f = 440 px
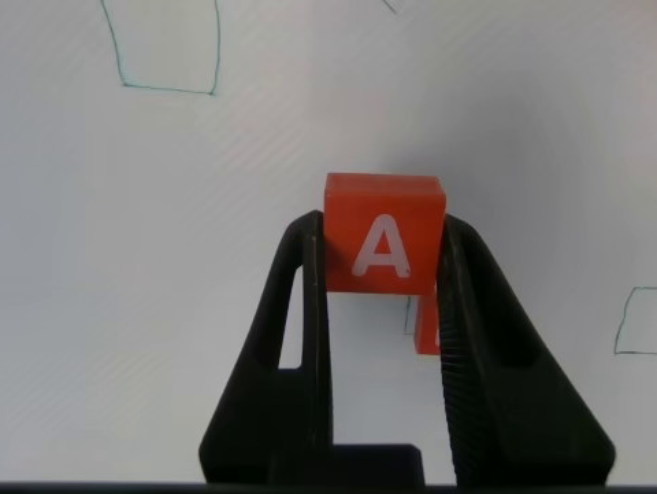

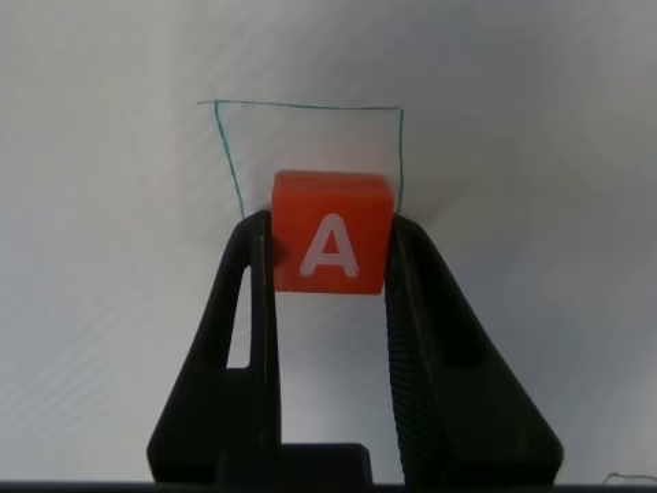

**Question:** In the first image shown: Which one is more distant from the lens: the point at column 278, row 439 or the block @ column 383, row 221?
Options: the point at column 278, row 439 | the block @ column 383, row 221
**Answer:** the block @ column 383, row 221

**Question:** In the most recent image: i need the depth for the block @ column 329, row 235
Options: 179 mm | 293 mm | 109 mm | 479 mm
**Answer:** 109 mm

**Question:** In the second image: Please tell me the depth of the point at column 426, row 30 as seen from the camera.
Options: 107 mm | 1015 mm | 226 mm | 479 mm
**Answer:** 107 mm

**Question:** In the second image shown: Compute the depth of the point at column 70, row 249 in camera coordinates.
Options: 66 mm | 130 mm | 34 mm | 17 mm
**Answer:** 130 mm

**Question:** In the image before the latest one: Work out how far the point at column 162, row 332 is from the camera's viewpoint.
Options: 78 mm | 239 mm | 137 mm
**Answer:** 239 mm

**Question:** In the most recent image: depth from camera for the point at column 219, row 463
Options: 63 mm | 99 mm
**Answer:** 63 mm

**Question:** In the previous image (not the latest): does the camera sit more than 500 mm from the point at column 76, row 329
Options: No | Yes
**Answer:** No

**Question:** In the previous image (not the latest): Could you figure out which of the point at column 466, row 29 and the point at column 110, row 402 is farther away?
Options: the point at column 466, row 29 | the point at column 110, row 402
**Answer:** the point at column 110, row 402

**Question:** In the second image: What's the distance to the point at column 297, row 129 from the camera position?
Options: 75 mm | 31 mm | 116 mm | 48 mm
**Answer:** 116 mm

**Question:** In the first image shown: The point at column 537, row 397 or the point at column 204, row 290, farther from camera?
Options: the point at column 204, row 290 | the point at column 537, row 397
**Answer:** the point at column 204, row 290

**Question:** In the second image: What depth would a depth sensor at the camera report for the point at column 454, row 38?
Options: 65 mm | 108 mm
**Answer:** 108 mm

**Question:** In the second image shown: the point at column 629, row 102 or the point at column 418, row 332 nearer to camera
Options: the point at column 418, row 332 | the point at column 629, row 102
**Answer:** the point at column 418, row 332

